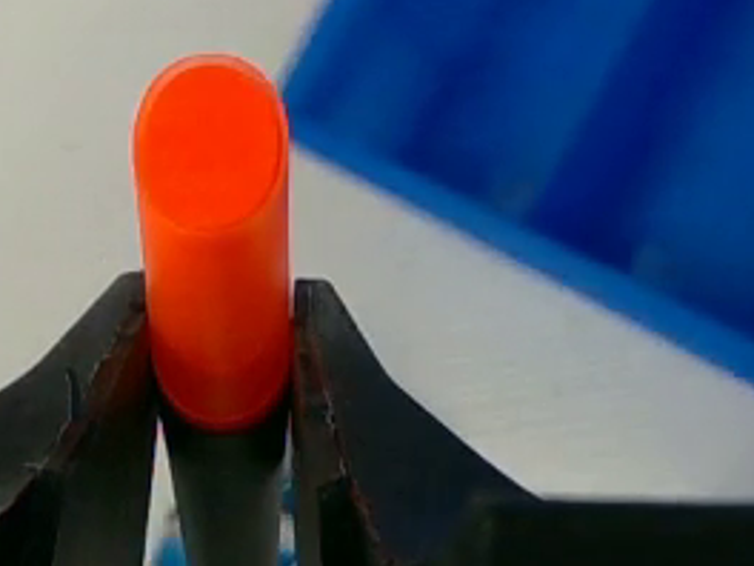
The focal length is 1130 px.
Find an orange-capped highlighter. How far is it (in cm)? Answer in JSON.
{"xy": [207, 121], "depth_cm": 10.6}
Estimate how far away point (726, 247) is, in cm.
37.3
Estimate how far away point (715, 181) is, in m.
0.38
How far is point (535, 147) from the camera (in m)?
0.42
